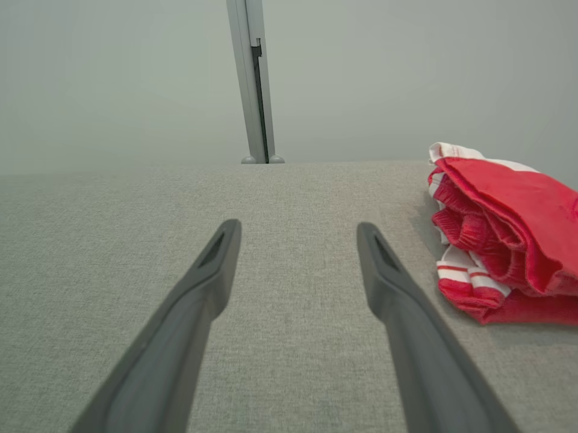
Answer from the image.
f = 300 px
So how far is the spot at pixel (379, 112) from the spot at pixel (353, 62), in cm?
11.9

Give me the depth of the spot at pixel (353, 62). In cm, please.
57.9

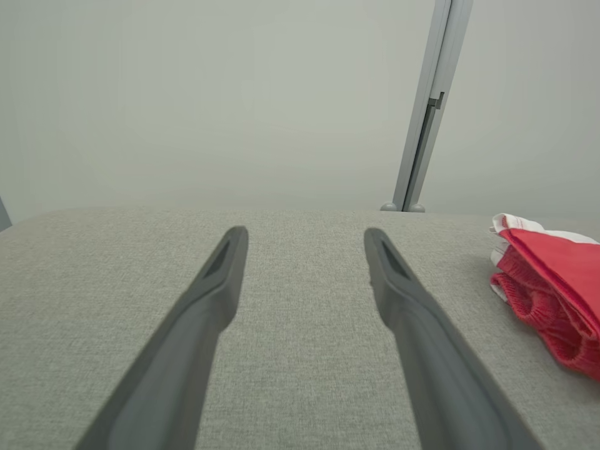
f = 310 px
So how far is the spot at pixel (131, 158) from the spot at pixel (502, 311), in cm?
72.9

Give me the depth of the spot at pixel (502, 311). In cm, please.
25.7

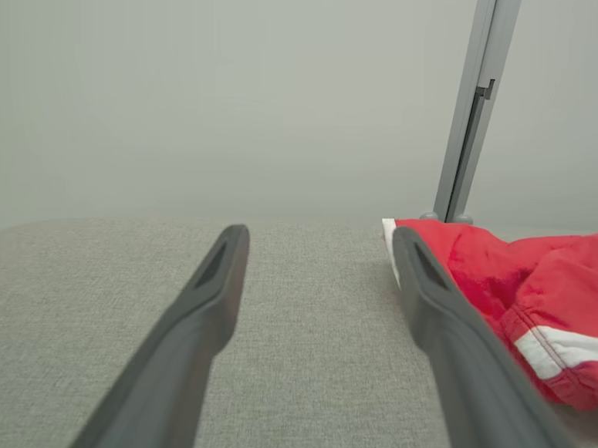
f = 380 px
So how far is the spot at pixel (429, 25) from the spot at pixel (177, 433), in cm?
66.1

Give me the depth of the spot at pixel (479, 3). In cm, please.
55.4

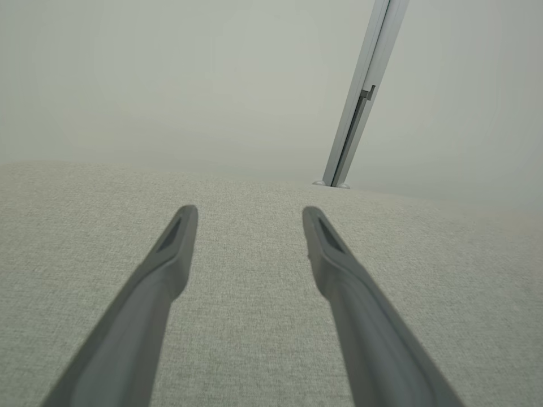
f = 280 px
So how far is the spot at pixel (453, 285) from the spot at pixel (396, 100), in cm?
51.6

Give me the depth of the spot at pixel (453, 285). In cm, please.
28.2

